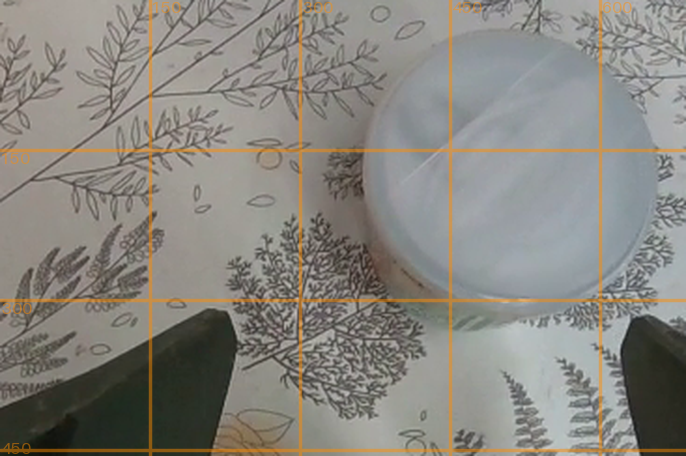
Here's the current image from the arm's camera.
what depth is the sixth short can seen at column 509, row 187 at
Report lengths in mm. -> 161 mm
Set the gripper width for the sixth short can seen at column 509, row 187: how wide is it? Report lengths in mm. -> 68 mm
